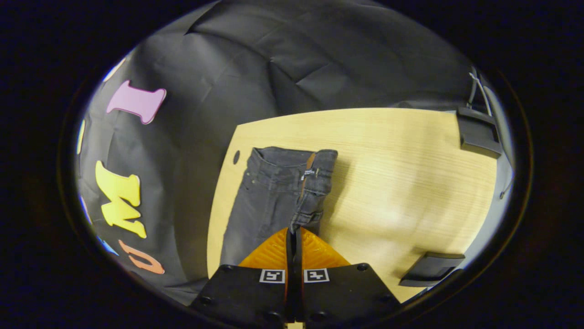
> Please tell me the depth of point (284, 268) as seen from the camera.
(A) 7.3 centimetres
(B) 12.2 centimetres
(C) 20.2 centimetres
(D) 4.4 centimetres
A
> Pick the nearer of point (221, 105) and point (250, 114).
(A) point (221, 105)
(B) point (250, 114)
A
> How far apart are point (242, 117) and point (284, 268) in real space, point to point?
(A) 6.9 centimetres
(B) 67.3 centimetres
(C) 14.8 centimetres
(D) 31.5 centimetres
B
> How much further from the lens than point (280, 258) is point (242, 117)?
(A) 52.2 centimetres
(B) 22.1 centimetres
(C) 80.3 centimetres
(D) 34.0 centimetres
A
